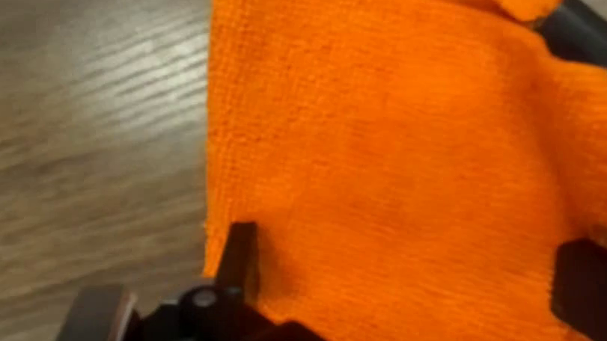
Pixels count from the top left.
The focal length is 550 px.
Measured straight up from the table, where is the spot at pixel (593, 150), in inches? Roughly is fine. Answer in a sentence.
Measured up from the table, the spot at pixel (593, 150) is at 1 in.
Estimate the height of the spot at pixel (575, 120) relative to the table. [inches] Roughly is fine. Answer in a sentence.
Relative to the table, the height of the spot at pixel (575, 120) is 1 in.
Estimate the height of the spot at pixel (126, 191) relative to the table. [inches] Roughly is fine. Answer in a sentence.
Relative to the table, the height of the spot at pixel (126, 191) is 0 in.
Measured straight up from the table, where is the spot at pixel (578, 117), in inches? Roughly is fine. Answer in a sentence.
The spot at pixel (578, 117) is 1 in above the table.
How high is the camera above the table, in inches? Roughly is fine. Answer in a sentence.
The lens's height over the table is 6 in.
